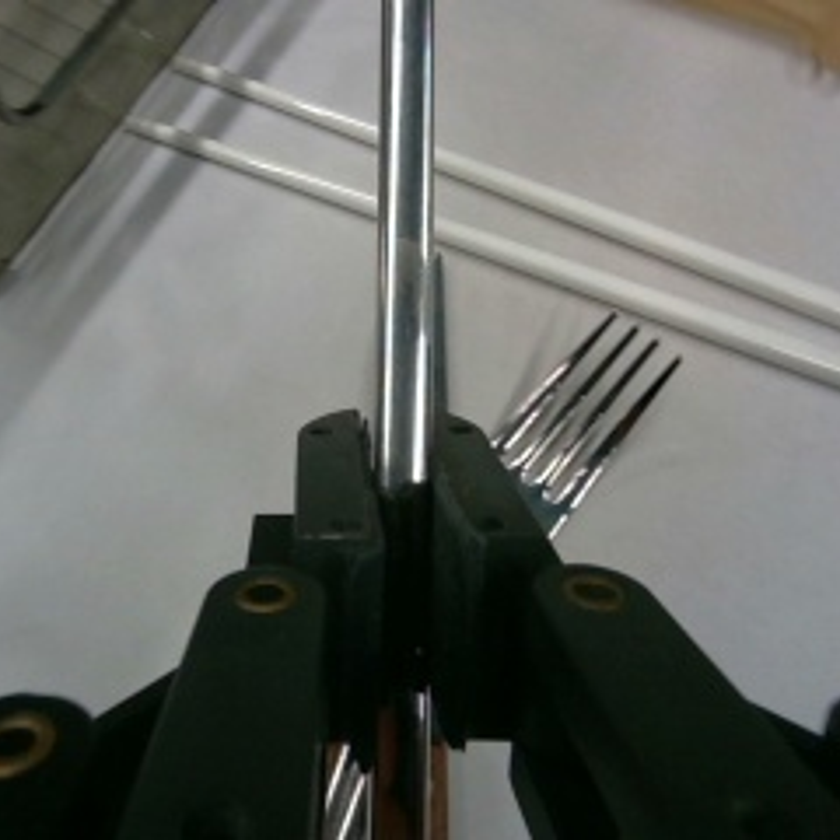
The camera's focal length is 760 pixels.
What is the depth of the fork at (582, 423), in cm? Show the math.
Physical size: about 2.4 cm
Edges: (534, 389), (616, 448)
Size in the image = sqrt((616 - 534)^2 + (448 - 389)^2) = 101 px
Depth = focal length * physical size / size in the image = 760 * 2.4 / 101 = 18.1 cm
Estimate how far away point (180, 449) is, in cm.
17.9
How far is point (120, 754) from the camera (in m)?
0.06
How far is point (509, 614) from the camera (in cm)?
7.7
